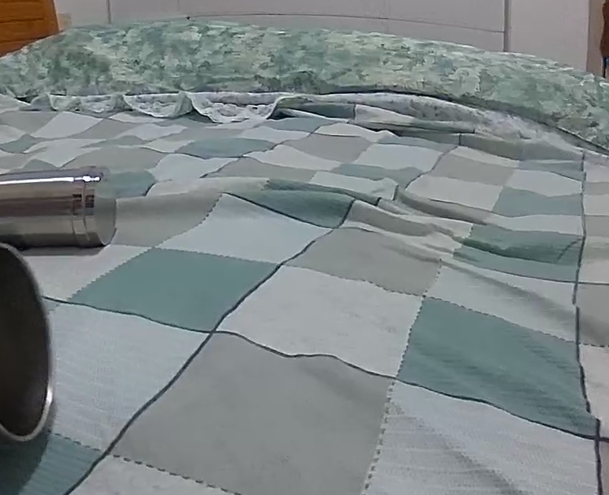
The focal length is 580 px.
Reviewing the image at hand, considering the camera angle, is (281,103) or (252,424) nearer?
(252,424)

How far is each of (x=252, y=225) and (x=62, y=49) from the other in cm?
110.7

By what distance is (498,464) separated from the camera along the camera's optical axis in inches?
8.22

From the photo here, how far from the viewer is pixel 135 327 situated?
29.7 cm

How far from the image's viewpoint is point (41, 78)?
1.261 meters

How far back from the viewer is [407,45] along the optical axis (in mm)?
1016

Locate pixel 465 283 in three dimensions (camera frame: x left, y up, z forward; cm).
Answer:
(-10.8, -2.1, 38.1)

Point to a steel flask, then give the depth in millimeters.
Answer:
(19, 209), 403 millimeters

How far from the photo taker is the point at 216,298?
1.103ft

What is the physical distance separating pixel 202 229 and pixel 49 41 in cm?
121.9

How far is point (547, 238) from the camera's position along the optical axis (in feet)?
1.466

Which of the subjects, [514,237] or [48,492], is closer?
[48,492]

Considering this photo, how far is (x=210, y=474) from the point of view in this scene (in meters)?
0.193

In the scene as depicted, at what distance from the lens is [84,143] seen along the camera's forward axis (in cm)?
83.2

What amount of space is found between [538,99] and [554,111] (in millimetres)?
32

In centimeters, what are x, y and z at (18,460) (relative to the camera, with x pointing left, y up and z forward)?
(10.7, -7.8, 19.0)

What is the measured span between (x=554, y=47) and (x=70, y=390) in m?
2.037

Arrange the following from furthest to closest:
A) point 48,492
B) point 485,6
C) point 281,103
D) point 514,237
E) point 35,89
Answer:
point 485,6
point 35,89
point 281,103
point 514,237
point 48,492
